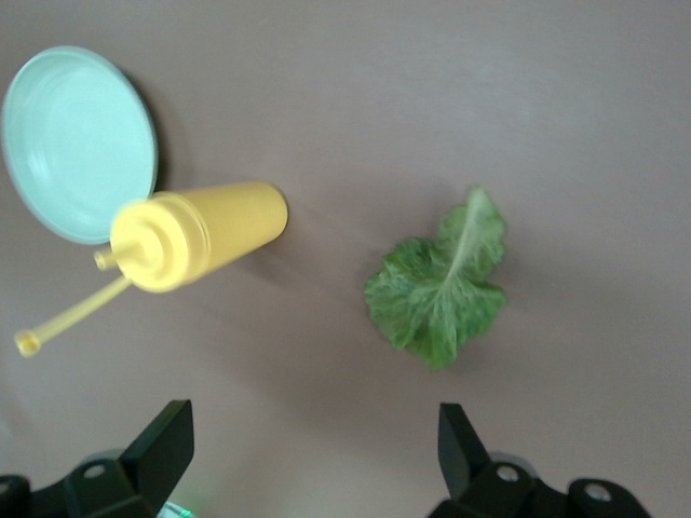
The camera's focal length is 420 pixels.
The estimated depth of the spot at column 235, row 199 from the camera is 345mm.
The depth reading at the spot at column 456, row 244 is 361mm.
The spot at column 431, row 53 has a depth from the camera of 348mm.
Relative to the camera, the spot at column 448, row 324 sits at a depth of 384mm.
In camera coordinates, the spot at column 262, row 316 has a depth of 457mm.
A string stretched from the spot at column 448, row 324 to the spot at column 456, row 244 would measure 76mm.
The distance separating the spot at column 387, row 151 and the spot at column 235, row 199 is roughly 140mm.
